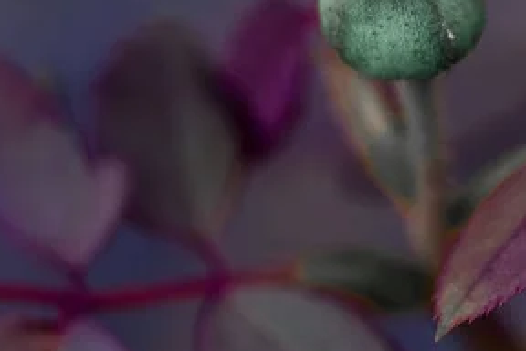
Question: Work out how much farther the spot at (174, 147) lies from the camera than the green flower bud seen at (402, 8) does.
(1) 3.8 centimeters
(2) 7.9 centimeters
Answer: 1

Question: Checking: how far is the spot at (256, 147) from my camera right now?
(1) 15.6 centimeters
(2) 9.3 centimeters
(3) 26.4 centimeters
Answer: 1

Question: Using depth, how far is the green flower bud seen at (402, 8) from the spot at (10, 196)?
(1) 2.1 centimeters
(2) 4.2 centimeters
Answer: 2

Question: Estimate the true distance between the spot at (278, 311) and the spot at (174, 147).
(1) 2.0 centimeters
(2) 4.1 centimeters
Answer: 1

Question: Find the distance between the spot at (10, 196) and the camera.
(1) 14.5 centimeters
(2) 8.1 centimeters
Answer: 1

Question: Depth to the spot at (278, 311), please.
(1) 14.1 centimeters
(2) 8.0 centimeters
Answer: 1

